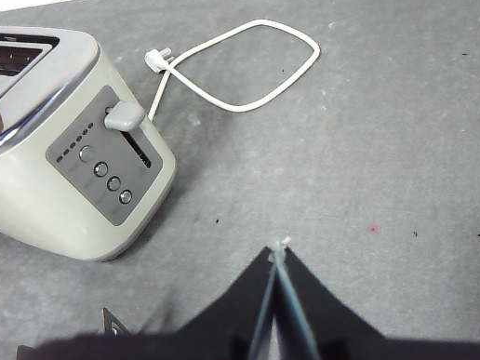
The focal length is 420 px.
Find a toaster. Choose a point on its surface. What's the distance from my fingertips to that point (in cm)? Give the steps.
Where the fingertips would meet: at (283, 254), depth ~ 13.4 cm
Toaster: at (63, 184), depth ~ 34.2 cm
Ahead = object depth - fingertip depth = 34.2 - 13.4 = 20.8 cm
Right of the fingertips ~ -17.8 cm
Down from the fingertips ~ -1.7 cm
Distance = sqrt(ahead**2 + right**2 + down**2) = sqrt(20.8**2 + (-17.8)**2 + (-1.7)**2) = 27.4 cm
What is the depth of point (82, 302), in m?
0.41
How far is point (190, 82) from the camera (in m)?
0.59
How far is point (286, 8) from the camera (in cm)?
65.9
